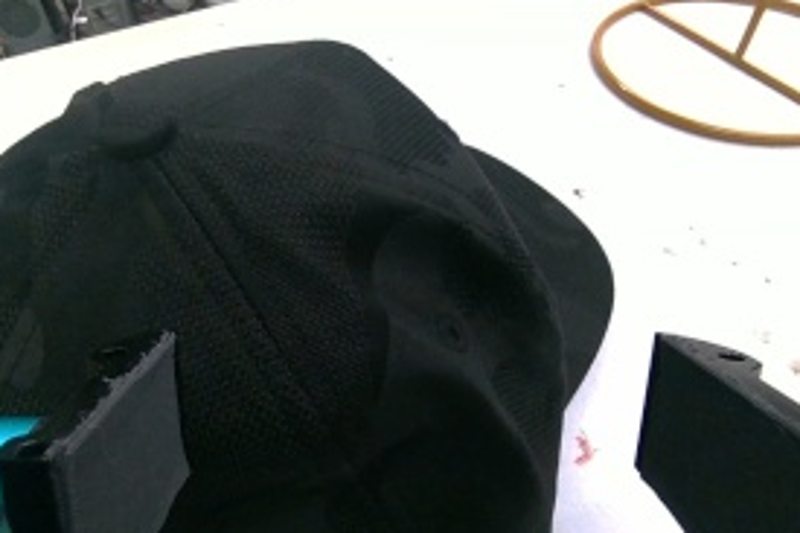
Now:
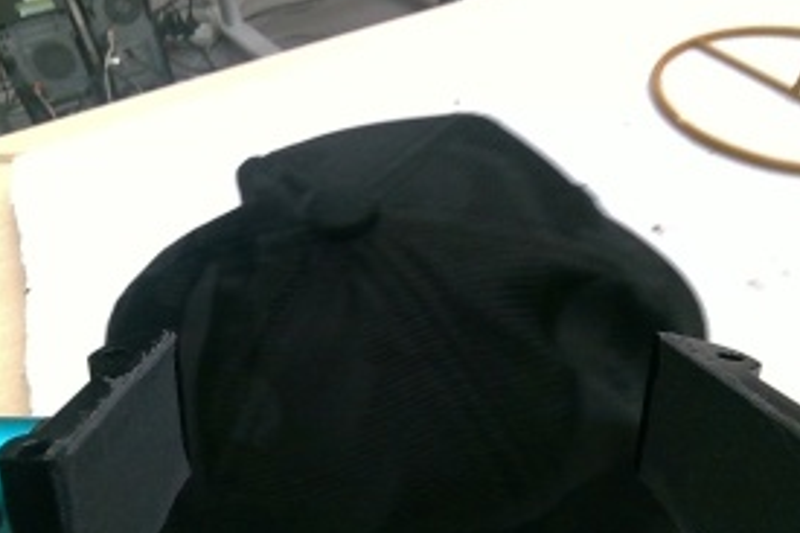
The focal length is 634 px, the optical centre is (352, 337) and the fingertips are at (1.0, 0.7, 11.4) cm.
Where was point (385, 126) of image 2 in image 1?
[241, 50]
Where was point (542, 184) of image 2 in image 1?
[383, 113]
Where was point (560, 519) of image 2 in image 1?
[380, 479]
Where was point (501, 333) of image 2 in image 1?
[298, 267]
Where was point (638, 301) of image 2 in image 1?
[474, 242]
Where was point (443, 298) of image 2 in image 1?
[231, 224]
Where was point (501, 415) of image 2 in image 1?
[292, 357]
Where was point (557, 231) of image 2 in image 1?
[380, 160]
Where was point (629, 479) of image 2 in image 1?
[462, 438]
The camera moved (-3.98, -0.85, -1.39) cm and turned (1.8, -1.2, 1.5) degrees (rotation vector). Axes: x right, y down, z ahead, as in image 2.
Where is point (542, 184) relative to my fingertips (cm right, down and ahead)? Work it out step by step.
Same point in image 1: (383, 113)
Lens distortion: small
With the camera's turn undone = (383, 113) rotated by (-1.8, 1.2, -1.5) degrees = (390, 134)
Disparity in x = 390 − 542 = -152 px
Pixels from centre = 390 − 352 = 38 px
Depth = (focal length × move right − pixels from centre × move ahead) ÷ disparity = (634 × (-3.98) − 38 × (-1.39)) ÷ (-152) = (-2523.32 − (-52.82)) ÷ (-152) = -2470.5 ÷ (-152) = 16.3 cm
Right of the camera = (x − centre x) × depth ÷ focal length = (542 − 352) × 16.3 ÷ 634 = 4.9 cm
Down from the camera = (y − centre y) × depth ÷ focal length = (184 − 337) × 16.3 ÷ 634 = -3.9 cm
Offset = (right, down, depth) − fingertips = (4.9, -3.9, 16.3) − (1.0, 0.7, 11.4) = (3.9, -4.6, 4.9) cm
Would the fingertips close on that exact spot? no
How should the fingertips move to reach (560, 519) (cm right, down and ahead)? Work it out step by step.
Same point in image 1: (380, 479)
Lens distortion: small
With the camera's turn undone = (380, 479) rotated by (-1.8, 1.2, -1.5) degrees = (398, 499)
Disparity in x = 398 − 560 = -162 px
Pixels from centre = 398 − 352 = 46 px
Depth = (focal length × move right − pixels from centre × move ahead) ÷ disparity = (634 × (-3.98) − 46 × (-1.39)) ÷ (-162) = (-2523.32 − (-63.94)) ÷ (-162) = -2459.38 ÷ (-162) = 15.2 cm
Right of the camera = (x − centre x) × depth ÷ focal length = (560 − 352) × 15.2 ÷ 634 = 5.0 cm
Down from the camera = (y − centre y) × depth ÷ focal length = (519 − 337) × 15.2 ÷ 634 = 4.4 cm
Offset = (right, down, depth) − fingertips = (5.0, 4.4, 15.2) − (1.0, 0.7, 11.4) = (4.0, 3.7, 3.8) cm
Would the fingertips close on that exact spot? no
